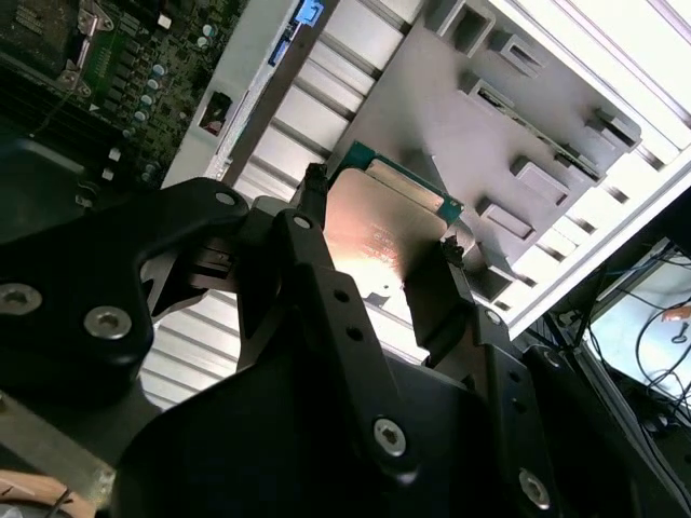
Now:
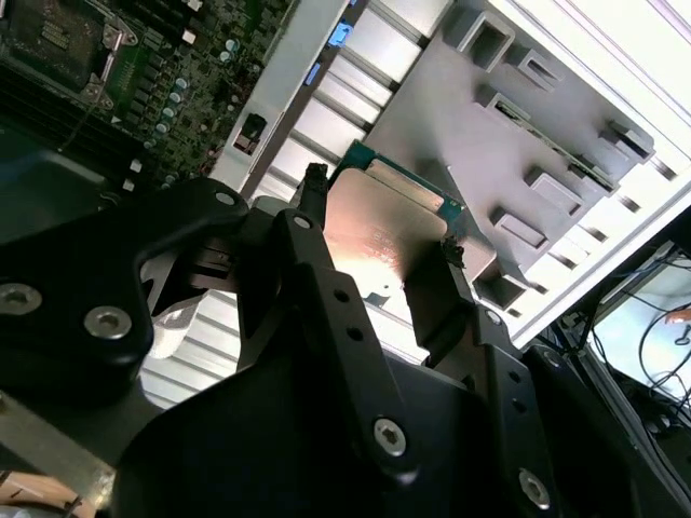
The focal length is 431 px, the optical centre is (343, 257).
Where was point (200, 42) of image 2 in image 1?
[177, 27]
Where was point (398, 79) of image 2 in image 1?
[380, 66]
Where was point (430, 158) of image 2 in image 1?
[414, 147]
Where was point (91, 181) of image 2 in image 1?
[69, 170]
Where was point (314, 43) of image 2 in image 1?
[278, 17]
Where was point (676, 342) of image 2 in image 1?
[673, 340]
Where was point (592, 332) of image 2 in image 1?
[588, 330]
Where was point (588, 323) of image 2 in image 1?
[584, 320]
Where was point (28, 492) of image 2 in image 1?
[19, 490]
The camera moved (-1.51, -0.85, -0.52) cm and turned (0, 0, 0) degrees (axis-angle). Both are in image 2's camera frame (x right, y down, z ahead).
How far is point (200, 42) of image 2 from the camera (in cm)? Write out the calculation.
Match in image 1: (177, 27)
Lens distortion: small
With the camera's turn undone = (177, 27) rotated by (0, 0, 0) degrees = (177, 27)
Parallax in x = 177 - 200 = -23 px
Pixels from centre = 177 - 343 = -166 px
Depth = (focal length * move right - pixels from centre * move ahead) / parallax = (431 * (-1.51) - (-166) * (-0.52)) / (-23) = (-650.81 - 86.32) / (-23) = -737.13 / (-23) = 32.0 cm
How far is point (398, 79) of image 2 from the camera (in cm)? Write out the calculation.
Match in image 1: (380, 66)
Lens distortion: small
With the camera's turn undone = (380, 66) rotated by (0, 0, 0) degrees = (380, 66)
Parallax in x = 380 - 398 = -18 px
Pixels from centre = 380 - 343 = 37 px
Depth = (focal length * move right - pixels from centre * move ahead) / parallax = (431 * (-1.51) - 37 * (-0.52)) / (-18) = (-650.81 - (-19.24)) / (-18) = -631.57 / (-18) = 35.1 cm
